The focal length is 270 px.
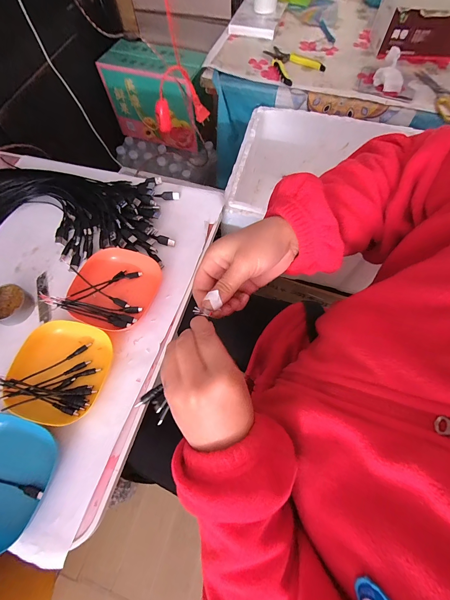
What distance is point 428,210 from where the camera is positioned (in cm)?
27.0

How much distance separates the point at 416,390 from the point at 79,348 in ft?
1.402

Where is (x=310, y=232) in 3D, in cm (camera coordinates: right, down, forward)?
(8.4, -6.7, 26.8)

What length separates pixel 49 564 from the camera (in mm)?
324

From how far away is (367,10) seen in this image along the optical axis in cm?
80.6

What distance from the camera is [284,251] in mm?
271

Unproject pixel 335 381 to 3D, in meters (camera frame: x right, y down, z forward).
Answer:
(0.100, 0.074, 0.245)

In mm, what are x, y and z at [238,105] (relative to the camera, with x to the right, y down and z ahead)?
(37, -517, 722)

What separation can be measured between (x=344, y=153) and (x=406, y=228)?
53.3cm

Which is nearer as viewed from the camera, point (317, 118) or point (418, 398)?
point (418, 398)

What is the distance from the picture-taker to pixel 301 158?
0.753 meters

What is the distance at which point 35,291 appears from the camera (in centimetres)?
47.4

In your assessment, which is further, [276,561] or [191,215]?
[191,215]

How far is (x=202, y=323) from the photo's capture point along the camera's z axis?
0.255 m

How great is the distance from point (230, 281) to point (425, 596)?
23.3 cm

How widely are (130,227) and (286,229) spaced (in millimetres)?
327

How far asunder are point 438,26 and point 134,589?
60.57 inches

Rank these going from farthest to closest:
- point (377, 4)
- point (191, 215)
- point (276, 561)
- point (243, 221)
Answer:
point (377, 4), point (243, 221), point (191, 215), point (276, 561)

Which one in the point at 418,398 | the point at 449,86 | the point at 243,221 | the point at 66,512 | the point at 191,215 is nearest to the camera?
the point at 418,398

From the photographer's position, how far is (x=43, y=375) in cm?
39.6

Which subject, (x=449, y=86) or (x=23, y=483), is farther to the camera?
(x=449, y=86)

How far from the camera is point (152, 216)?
50.9cm

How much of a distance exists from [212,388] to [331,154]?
747mm
